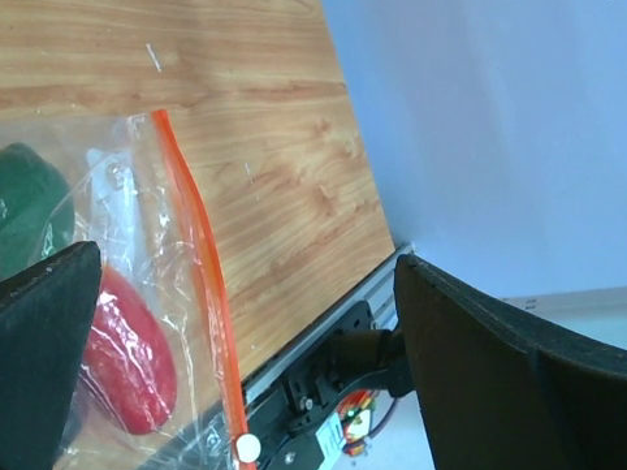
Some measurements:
Q: Is the orange zip strip rightward of where the gripper currently is? Return a boolean.
A: False
Q: would 2 in of forward travel leave the gripper short of the orange zip strip
Return a boolean.
A: True
